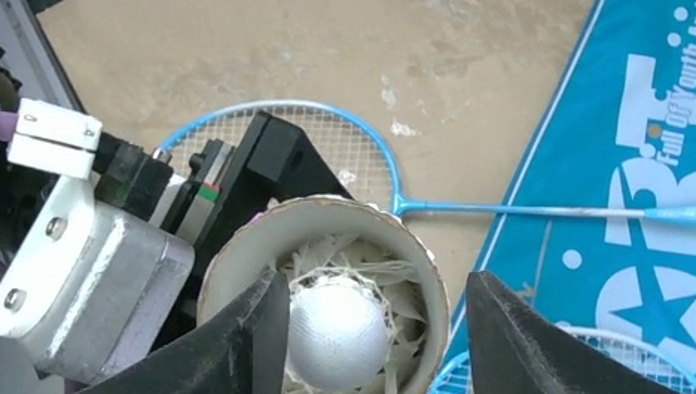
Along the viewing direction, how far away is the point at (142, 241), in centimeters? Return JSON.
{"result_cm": 16.5}
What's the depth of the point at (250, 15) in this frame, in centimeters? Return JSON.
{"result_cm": 66.9}
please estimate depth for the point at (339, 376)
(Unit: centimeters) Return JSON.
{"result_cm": 17.1}
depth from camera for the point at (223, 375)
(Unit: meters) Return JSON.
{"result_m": 0.089}
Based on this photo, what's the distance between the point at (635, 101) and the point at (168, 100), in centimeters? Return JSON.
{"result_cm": 44.0}
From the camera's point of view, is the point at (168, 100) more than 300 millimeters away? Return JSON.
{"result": true}
